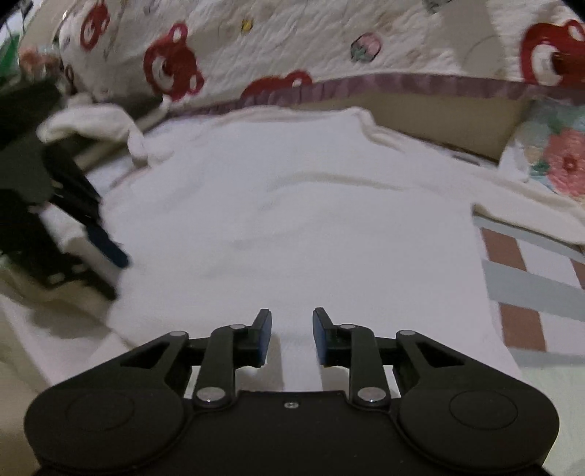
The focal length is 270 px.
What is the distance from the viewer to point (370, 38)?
0.433 m

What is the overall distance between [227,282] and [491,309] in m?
0.282

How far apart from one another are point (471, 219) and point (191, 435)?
1.355ft

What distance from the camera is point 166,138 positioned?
1.799ft

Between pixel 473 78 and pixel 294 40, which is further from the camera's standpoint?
pixel 294 40

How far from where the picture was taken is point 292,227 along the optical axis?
31.4 centimetres

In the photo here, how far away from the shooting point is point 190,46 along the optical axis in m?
0.549

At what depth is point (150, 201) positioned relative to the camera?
1.208 feet

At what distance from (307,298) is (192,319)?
4.15 inches

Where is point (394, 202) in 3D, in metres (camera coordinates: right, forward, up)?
(0.142, 0.349, 0.064)

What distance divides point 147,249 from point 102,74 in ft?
2.936

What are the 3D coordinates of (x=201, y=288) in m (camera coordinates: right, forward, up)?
(-0.086, 0.252, -0.037)

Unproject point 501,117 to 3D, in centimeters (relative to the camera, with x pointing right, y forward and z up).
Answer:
(47.2, 41.4, 29.6)

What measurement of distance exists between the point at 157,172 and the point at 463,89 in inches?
24.94

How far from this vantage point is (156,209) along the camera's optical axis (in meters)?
0.351

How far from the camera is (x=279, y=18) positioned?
45.4cm

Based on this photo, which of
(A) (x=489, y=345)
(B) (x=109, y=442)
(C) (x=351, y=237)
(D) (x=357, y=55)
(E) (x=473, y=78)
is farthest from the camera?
(D) (x=357, y=55)

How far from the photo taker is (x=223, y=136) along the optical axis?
20.40 inches

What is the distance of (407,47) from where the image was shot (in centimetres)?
41.5

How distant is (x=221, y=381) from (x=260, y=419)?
0.66 inches

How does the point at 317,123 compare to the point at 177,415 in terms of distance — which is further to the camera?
the point at 317,123

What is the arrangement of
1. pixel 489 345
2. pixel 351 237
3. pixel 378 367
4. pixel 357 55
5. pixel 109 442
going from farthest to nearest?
pixel 357 55 > pixel 351 237 > pixel 489 345 > pixel 378 367 > pixel 109 442

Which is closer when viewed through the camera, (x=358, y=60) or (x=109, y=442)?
(x=109, y=442)
